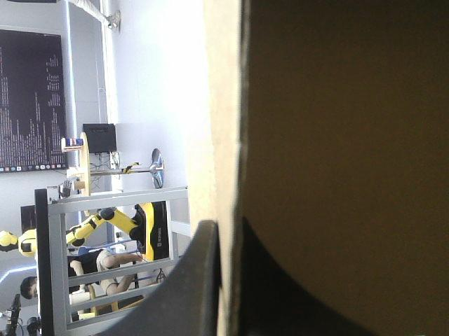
Input: Could you figure out which of the point at (12, 15) and the point at (228, 252) is farther away?
Output: The point at (12, 15)
Input: Tell me which of the point at (213, 232) and the point at (54, 175) sits nearer to the lens.
Output: The point at (213, 232)
Input: Please tell me the depth of the point at (20, 202) as seen from the camera. Give it in m.
Output: 3.39 meters
Input: Let me check the distance from the point at (54, 175) to the point at (228, 252). Give it in m.
Output: 3.83 meters
